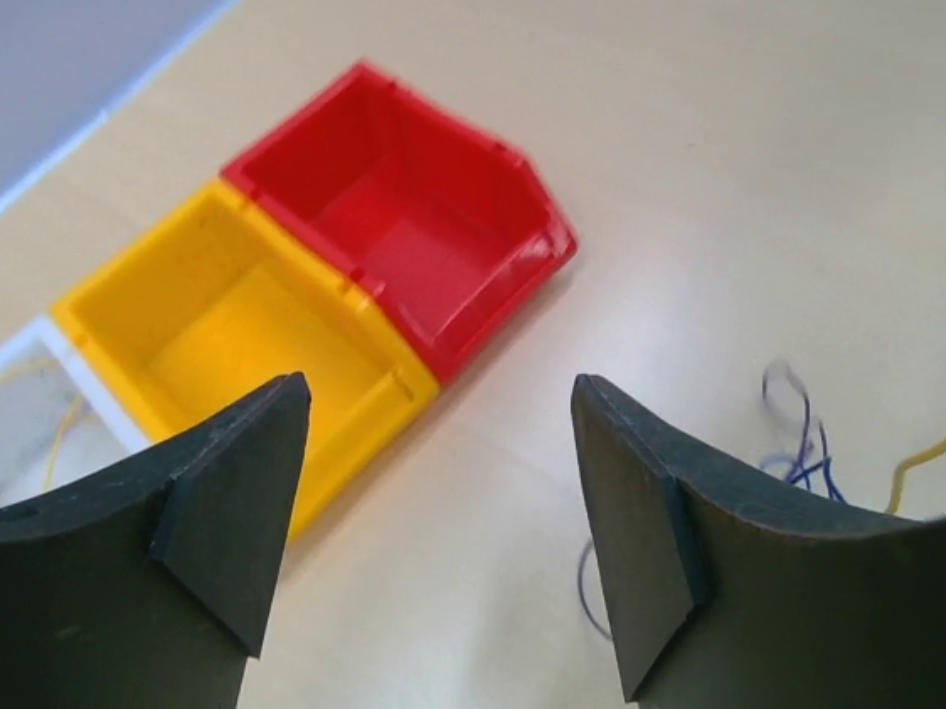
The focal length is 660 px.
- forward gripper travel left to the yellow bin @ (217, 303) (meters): 0.205
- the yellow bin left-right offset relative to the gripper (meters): 0.160 to the left
